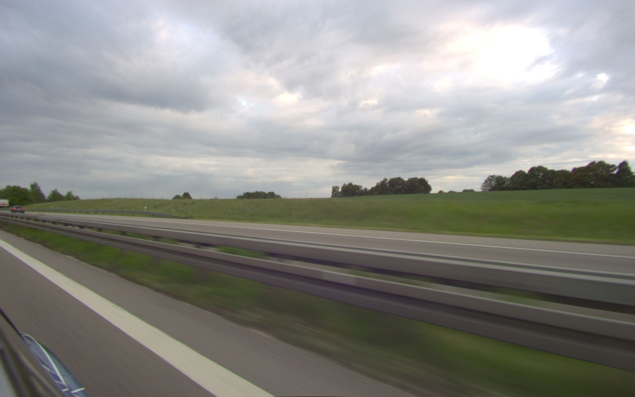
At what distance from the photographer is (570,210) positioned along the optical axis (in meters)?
20.3

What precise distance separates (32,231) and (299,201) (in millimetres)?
26553

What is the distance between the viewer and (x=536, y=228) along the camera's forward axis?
18077 millimetres

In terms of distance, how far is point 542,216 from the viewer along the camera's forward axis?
64.5 ft

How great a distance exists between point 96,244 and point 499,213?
2179 centimetres

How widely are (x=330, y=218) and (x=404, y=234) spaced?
1090 cm

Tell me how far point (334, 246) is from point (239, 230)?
1084 cm

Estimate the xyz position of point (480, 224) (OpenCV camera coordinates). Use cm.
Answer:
(1007, 158, 1977)

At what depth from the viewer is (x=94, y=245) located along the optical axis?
34.5 feet

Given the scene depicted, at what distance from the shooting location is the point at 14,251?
10.6 m

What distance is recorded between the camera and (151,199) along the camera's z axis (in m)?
67.7

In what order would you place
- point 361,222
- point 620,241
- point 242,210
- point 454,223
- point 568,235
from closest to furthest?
point 620,241
point 568,235
point 454,223
point 361,222
point 242,210

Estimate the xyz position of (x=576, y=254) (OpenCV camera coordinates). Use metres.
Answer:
(8.76, 1.85, 10.96)

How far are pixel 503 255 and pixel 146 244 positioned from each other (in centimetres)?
1221

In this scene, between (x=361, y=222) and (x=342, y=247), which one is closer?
(x=342, y=247)

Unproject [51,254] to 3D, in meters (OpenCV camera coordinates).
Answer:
(-7.72, 1.65, 9.75)

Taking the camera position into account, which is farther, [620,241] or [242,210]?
[242,210]

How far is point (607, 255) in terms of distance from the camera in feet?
35.6

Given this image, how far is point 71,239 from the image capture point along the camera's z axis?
12391 millimetres

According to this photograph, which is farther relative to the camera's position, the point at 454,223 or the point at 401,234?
the point at 454,223

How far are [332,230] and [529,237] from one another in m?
10.7

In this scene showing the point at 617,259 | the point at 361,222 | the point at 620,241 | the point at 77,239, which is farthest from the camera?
the point at 361,222

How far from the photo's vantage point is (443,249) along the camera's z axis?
12.6 meters
